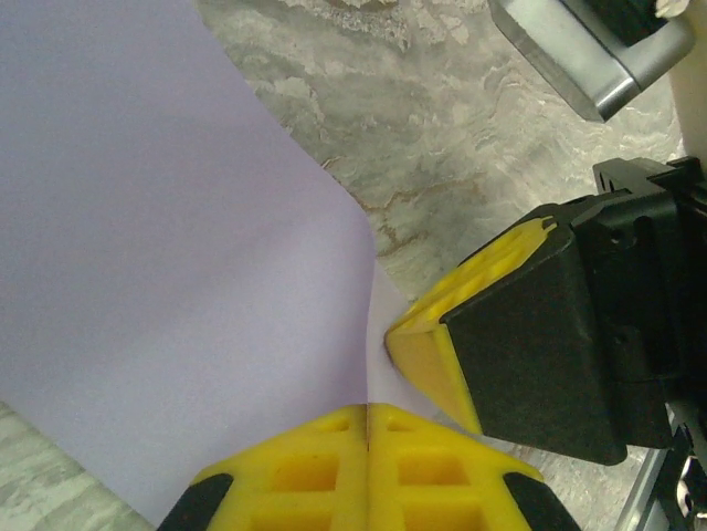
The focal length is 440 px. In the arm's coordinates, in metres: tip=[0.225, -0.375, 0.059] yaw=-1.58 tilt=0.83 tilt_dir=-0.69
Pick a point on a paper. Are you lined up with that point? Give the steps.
Paper: at (188, 264)
Going straight down, the gripper lands at: (283, 404)
Error right in the image ≈ -0.029 m
Error up in the image ≈ 0.039 m
Image right, in the arm's axes = (cos(yaw), sin(yaw)) = (cos(-1.58), sin(-1.58)) = (-0.009, -1.000)
Image up, in the arm's axes = (-sin(yaw), cos(yaw)) = (1.000, -0.009)
Move = error right × image right + error up × image up = -0.029 × (-0.009, -1.000) + 0.039 × (1.000, -0.009) = (0.039, 0.029) m
Target = tip + move = (0.225, -0.375) + (0.039, 0.029) = (0.264, -0.346) m
Distance to move = √(0.039² + 0.029²) = 0.049 m
Lined up (within 0.02 m)? 0.049 ≥ 0.02, so no
